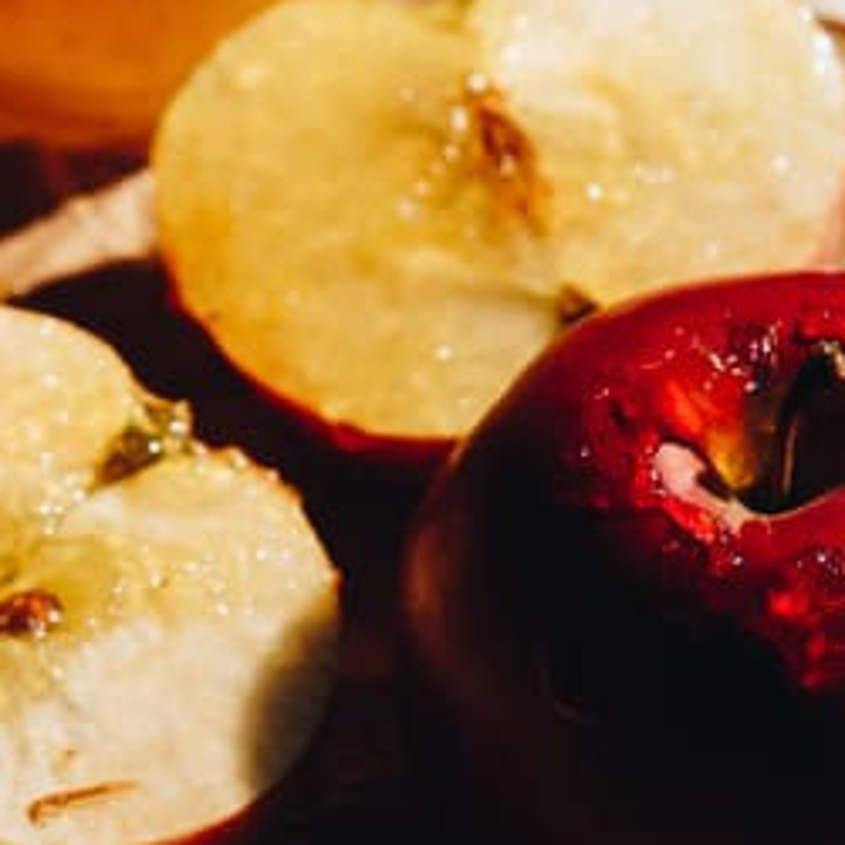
Operator: Not the pixel distance, the real one: how far is the whole red apple at column 782, row 643 from the cut apple half at column 491, row 174 (m)? A rough figure will do. Just the number.
Robot: 0.09
Operator: Given the cut apple half at column 491, row 174 and the whole red apple, return the one farther from the camera.
Robot: cut apple half
Operator: Let me know the length of the cut apple half at column 491, row 174. Measure in m. A rough figure will do. Just the number.
Robot: 0.08
